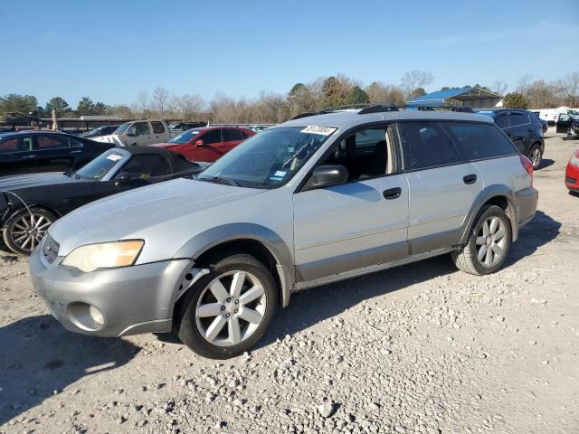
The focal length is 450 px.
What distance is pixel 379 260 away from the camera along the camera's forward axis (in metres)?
3.96

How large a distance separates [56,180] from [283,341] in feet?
14.0

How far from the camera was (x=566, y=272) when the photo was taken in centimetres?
484

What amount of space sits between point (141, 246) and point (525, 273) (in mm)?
4029

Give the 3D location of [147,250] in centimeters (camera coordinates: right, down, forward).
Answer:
(-92, 21, 290)

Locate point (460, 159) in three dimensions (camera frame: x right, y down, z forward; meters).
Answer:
(1.73, -0.58, 4.54)

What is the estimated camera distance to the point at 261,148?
4.20 m

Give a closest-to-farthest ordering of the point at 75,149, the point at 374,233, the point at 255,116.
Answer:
the point at 374,233 < the point at 75,149 < the point at 255,116

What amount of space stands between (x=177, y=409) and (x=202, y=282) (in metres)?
0.80

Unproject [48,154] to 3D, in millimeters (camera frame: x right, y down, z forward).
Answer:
(-5130, -1338, 9531)

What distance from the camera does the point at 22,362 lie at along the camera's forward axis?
322 cm

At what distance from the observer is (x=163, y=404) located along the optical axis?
2732 mm

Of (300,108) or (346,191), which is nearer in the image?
(346,191)

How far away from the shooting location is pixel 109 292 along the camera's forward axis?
281cm

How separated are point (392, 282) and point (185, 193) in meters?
2.33

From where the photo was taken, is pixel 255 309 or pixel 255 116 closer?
pixel 255 309

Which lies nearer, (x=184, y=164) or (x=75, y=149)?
(x=184, y=164)

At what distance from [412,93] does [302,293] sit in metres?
68.4

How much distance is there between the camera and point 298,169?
3.58 m

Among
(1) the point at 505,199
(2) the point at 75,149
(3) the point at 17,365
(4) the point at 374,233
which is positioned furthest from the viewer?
(2) the point at 75,149

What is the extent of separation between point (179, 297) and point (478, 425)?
1968 mm

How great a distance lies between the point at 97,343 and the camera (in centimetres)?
348

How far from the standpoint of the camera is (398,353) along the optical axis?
3268 mm
